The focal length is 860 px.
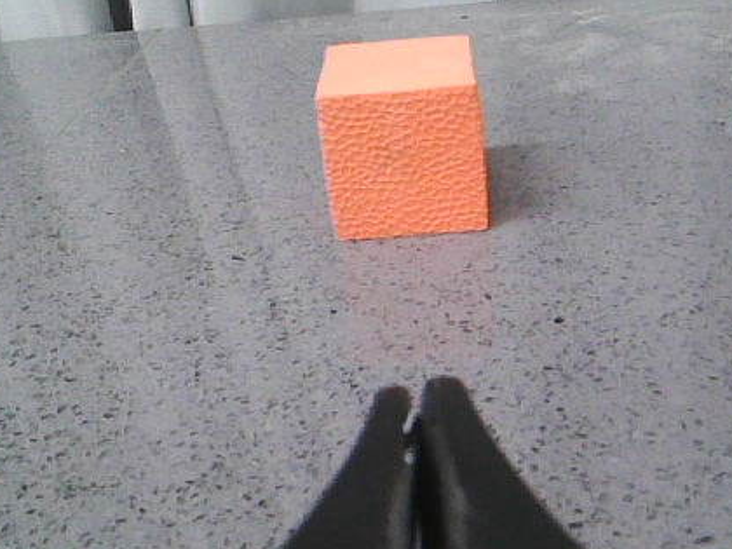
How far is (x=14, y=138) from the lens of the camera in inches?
18.65

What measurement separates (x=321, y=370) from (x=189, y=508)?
0.194 ft

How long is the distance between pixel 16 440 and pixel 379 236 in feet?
0.467

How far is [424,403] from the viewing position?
10.8 centimetres

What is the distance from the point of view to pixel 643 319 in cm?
26.6

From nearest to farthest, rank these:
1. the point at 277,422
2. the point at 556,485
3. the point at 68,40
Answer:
the point at 556,485
the point at 277,422
the point at 68,40

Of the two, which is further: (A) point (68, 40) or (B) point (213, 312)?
(A) point (68, 40)

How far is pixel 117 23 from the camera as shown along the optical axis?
0.666 meters

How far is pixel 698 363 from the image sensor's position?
246mm

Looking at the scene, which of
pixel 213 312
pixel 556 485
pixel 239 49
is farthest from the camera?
pixel 239 49

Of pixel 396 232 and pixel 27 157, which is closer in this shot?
pixel 396 232

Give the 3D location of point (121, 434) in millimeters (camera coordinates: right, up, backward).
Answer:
(-68, -45, -251)

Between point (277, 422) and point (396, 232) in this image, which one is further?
point (396, 232)

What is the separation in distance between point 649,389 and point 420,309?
0.080 metres

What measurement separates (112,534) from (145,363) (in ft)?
0.228

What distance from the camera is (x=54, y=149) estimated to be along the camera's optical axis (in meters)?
0.454

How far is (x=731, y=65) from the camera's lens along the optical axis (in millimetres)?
453

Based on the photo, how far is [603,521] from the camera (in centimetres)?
20.2

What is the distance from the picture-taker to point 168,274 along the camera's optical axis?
1.070ft

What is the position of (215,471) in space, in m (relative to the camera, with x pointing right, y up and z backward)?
(-0.039, -0.051, -0.234)

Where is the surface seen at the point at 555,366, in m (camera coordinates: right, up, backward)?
(0.056, -0.027, -0.253)

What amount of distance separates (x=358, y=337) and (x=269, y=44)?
1.177 feet

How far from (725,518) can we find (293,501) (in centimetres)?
10.3
